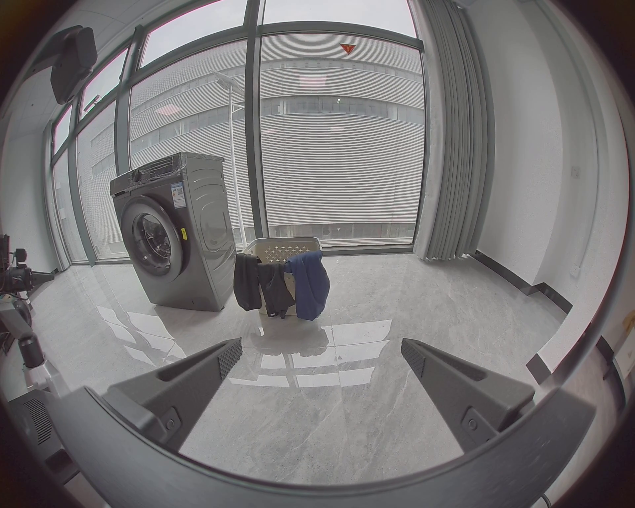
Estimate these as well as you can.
(1) Depth reading at the surface at (265, 206)? Round it.
Solution: roughly 55 in
(2) Find the depth of the machine located at (172, 232). Round it.
Solution: roughly 24 in
(3) I need the actual distance from the basket located at (278, 249) to the machine located at (172, 232), not the on-screen one. Round it.
Solution: roughly 22 in
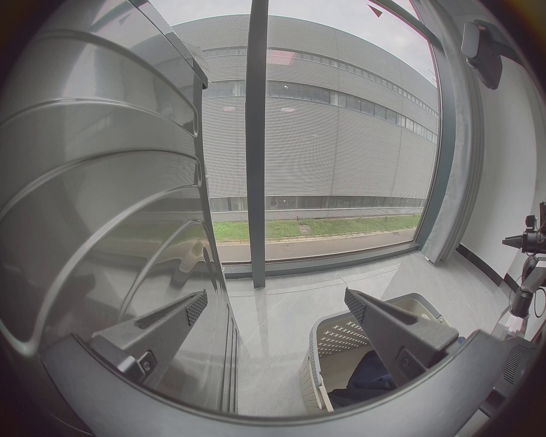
(4) Depth reading at the surface at (278, 335)? Round it.
Solution: roughly 21 in
(5) Find the depth of the surface at (309, 192). Round it.
Solution: roughly 30 in
(6) I need the actual distance from the surface at (309, 192) to the surface at (141, 264), not the on-screen one. Round it.
Solution: roughly 29 in
